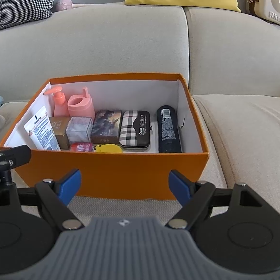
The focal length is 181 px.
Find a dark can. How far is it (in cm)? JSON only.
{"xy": [168, 128], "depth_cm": 34.7}
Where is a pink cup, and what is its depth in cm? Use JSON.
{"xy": [80, 106], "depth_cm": 36.4}
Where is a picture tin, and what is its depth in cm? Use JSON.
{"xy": [107, 126], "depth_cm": 38.1}
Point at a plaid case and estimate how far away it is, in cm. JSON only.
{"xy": [135, 128], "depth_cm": 37.2}
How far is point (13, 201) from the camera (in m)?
0.065
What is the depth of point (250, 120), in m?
0.397
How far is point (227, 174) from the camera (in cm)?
30.4
